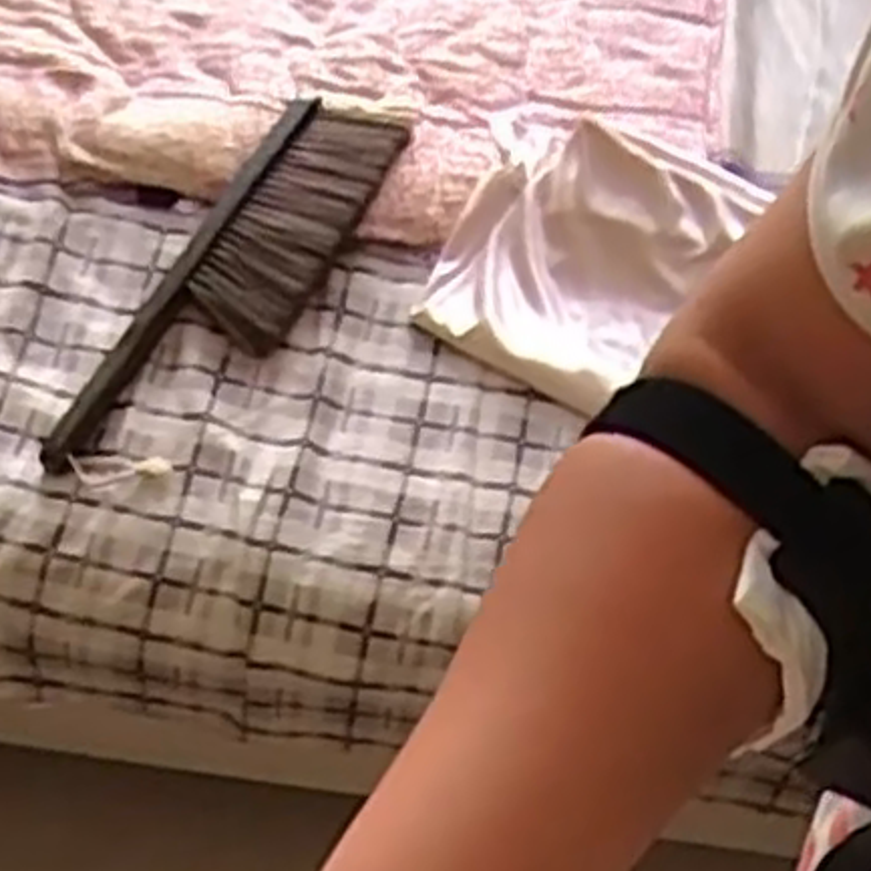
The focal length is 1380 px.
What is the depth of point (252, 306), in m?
0.98
